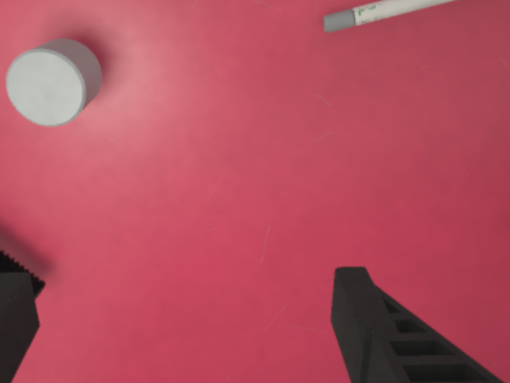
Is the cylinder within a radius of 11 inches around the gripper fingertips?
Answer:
yes
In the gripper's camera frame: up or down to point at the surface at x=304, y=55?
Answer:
up
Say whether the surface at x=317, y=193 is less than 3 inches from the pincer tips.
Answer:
no
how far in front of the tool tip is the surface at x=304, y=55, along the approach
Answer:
5.3 inches
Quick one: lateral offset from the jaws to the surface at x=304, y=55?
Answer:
2.0 inches to the right
